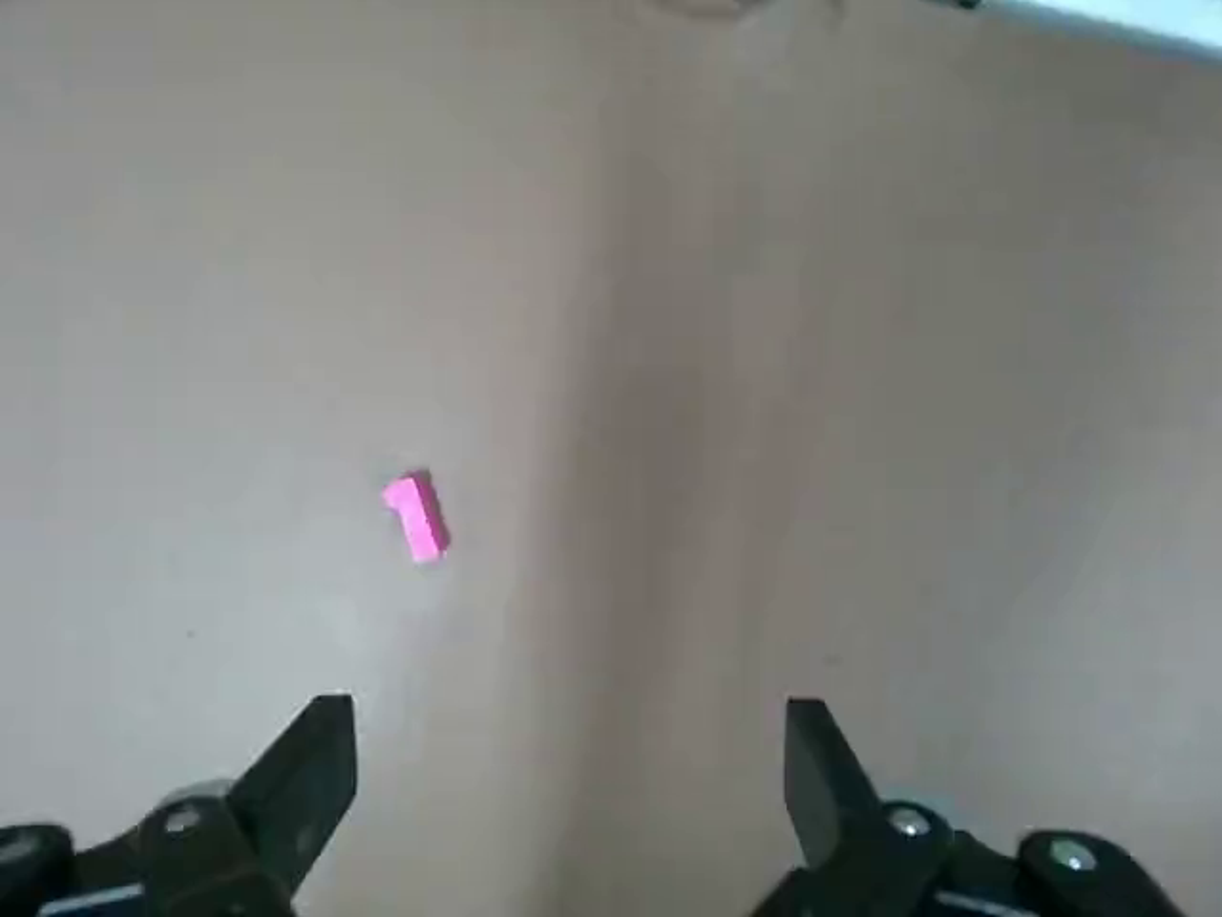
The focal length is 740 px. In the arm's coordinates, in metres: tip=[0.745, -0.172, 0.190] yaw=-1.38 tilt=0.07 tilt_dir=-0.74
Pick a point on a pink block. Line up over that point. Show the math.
Pink block: pixel (413, 497)
Spot straight below the gripper: (581, 543)
Error right in the image: about -0.075 m
Error up in the image: about 0.024 m
Image right, in the arm's axes = (cos(yaw), sin(yaw)) = (cos(-1.38), sin(-1.38)) = (0.190, -0.982)
Image up, in the arm's axes = (-sin(yaw), cos(yaw)) = (0.982, 0.190)
Move = error right * image right + error up * image up = -0.075 * (0.190, -0.982) + 0.024 * (0.982, 0.190) = (0.009, 0.078) m
New position = tip + move = (0.745, -0.172) + (0.009, 0.078) = (0.754, -0.094) m
Distance to move = sqrt(0.009^2 + 0.078^2) = 0.079 m
Already lined up (within 0.02 m)? 0.079 >= 0.02, so no
